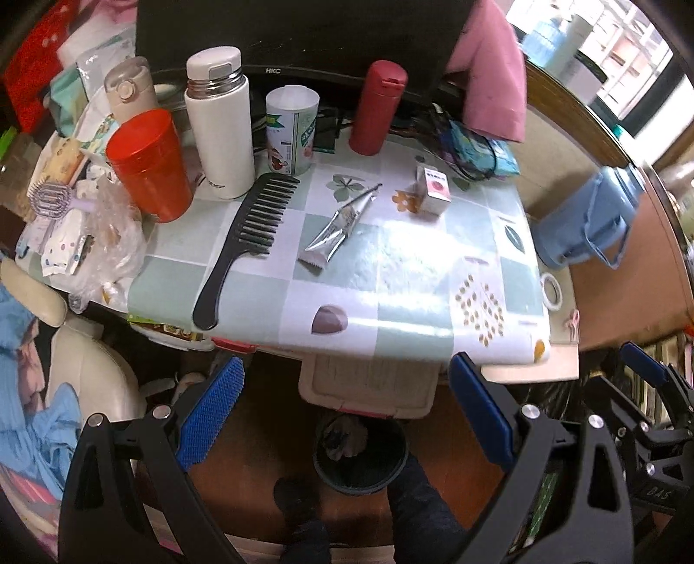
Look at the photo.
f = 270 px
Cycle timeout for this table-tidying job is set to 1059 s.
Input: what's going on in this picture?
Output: A two-jawed gripper with blue pads faces a cluttered table holding a comb, a squeezed tube, a small box and several bottles and canisters.
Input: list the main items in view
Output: comb, silver tube, small box, bottles, canisters, bin, monitor, blue jug
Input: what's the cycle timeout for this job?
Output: The cycle timeout is 1059 s.
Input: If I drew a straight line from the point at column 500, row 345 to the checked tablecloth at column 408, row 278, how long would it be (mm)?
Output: 160 millimetres
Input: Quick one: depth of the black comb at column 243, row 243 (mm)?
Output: 307 millimetres
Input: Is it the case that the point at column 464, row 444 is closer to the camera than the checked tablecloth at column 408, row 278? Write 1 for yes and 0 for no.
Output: 0
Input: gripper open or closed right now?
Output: open
